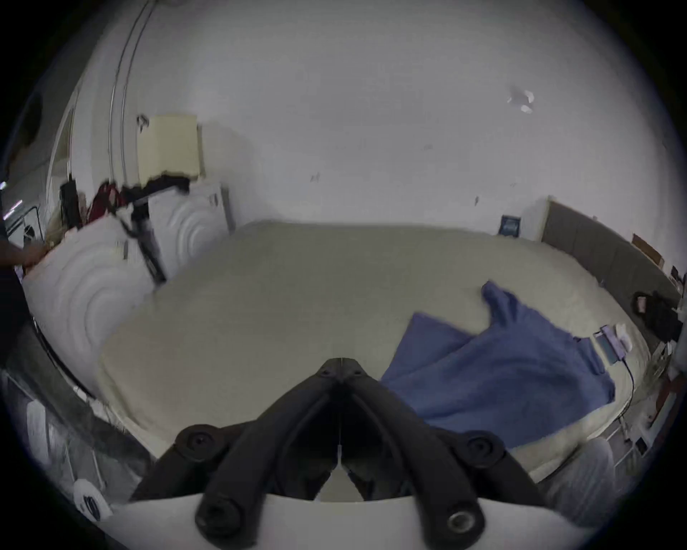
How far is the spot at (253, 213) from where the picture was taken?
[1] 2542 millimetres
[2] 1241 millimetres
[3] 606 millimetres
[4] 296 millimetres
2
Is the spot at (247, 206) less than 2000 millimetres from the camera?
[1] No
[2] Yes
2
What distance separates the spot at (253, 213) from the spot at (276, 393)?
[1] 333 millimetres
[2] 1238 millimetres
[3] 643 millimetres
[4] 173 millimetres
2
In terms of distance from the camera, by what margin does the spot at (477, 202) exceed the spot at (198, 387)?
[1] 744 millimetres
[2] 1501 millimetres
1
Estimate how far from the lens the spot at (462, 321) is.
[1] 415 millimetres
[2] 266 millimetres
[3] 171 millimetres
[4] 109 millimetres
1
